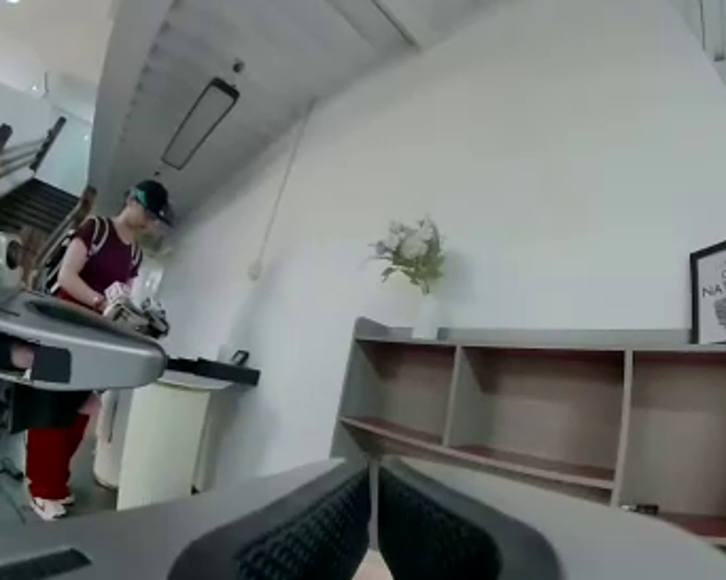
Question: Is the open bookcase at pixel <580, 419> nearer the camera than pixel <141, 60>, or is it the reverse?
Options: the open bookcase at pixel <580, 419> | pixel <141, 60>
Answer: the open bookcase at pixel <580, 419>

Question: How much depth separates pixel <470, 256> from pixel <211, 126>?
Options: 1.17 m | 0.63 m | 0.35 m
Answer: 1.17 m

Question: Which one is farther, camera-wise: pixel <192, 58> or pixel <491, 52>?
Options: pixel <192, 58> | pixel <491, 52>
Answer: pixel <192, 58>

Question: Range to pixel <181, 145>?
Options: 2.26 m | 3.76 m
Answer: 2.26 m

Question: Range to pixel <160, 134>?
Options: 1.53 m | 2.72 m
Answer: 2.72 m

